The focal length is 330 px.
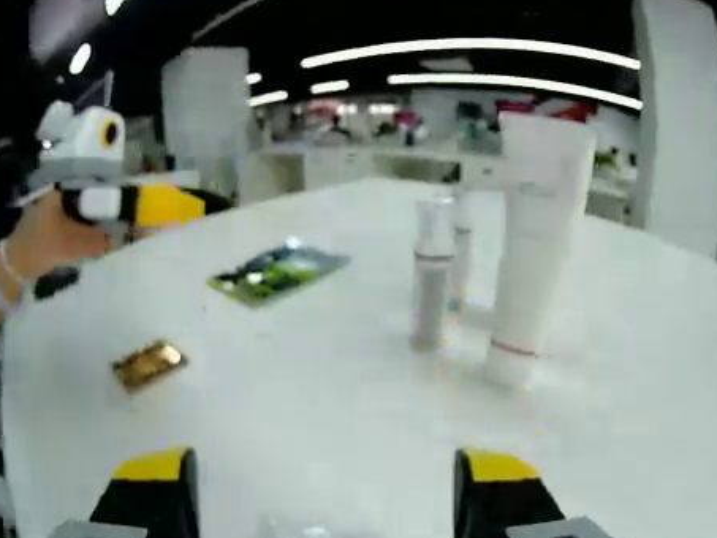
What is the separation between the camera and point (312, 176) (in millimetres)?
3150

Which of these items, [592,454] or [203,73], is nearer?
[592,454]

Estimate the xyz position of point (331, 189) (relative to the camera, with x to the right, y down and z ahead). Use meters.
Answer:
(-0.084, -0.259, 1.066)

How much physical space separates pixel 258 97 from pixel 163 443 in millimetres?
5246

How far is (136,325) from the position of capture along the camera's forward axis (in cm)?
30.4

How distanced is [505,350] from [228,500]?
0.200 metres

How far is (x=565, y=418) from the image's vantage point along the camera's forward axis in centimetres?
18.7

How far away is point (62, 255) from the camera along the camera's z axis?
202 mm

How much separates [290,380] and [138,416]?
0.119 m

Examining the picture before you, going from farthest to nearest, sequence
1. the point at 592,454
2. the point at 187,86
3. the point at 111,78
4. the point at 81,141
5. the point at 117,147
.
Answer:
1. the point at 187,86
2. the point at 111,78
3. the point at 117,147
4. the point at 81,141
5. the point at 592,454

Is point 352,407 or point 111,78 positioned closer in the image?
point 352,407

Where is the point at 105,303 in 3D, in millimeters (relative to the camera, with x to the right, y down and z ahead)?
(-333, 35, 352)

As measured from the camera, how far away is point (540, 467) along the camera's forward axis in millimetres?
153

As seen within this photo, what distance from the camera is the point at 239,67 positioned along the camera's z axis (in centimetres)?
390.8

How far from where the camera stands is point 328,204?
0.817 metres

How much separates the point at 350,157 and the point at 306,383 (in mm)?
2865

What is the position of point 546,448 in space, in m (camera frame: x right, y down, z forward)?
(0.122, 0.107, 0.166)

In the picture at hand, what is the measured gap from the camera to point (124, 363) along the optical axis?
0.240 m

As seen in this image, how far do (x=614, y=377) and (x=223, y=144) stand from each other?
4.652m

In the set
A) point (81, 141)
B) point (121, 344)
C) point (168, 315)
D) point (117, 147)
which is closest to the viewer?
point (81, 141)

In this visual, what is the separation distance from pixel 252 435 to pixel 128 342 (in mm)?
189

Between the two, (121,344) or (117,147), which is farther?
(121,344)

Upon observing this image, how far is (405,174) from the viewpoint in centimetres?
303.4
